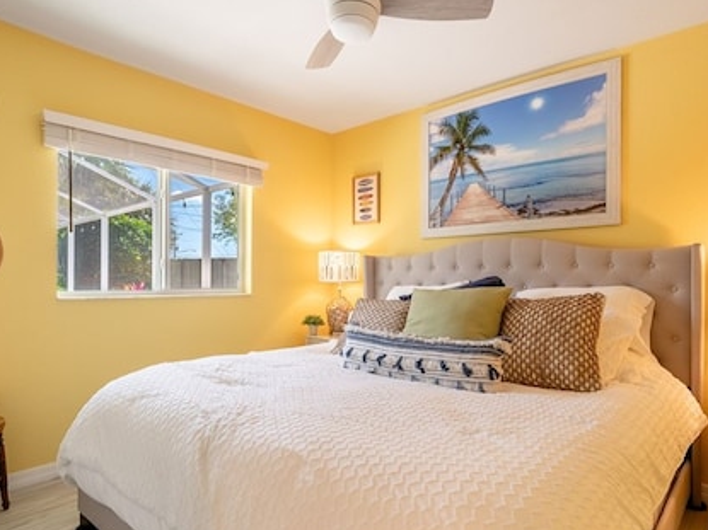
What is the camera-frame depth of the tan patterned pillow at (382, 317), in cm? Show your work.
Edge pixels: (350, 312), (406, 316)
Physical span parallel to the image plane ≈ 31.0 cm
Span in the image = √((406 - 350)² + (316 - 312)²) = 56 px
Focal length ≈ 440 px
Depth = focal length × physical span / span in the image = 440 × 31.0 / 56 = 243.6 cm
